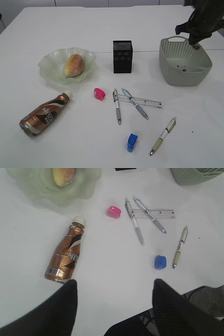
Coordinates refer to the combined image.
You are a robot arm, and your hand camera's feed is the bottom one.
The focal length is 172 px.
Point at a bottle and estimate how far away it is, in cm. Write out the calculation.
Location: (66, 255)
Opposite edges: (56, 280), (80, 220)
Apparent span = sqrt((80 - 56)^2 + (280 - 220)^2) = 65 px
Physical span ≈ 15.3 cm
Depth = focal length * physical span / apparent span = 172 * 15.3 / 65 = 40.5 cm
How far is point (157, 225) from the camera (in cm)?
52.9
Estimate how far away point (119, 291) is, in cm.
46.6
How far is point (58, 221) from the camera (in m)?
0.455
